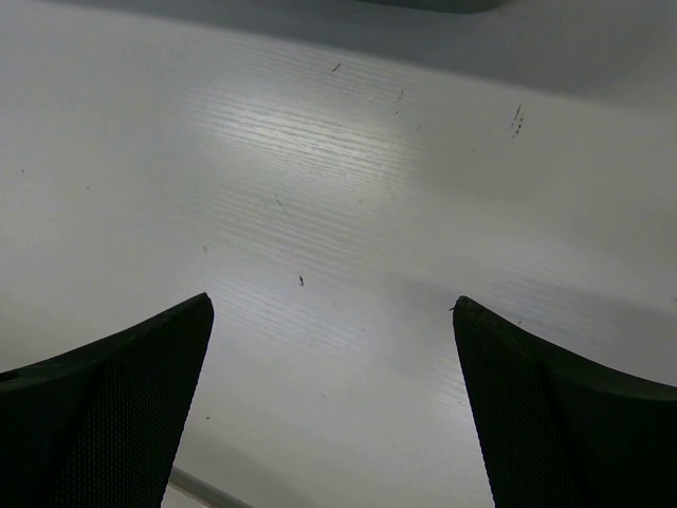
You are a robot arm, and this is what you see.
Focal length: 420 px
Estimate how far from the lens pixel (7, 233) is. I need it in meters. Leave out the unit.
0.373
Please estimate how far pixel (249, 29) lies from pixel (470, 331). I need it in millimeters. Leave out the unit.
254
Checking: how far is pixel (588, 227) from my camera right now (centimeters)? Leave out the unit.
23.6
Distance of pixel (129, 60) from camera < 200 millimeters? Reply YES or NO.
NO.
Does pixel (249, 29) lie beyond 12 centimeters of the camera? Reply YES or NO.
YES.
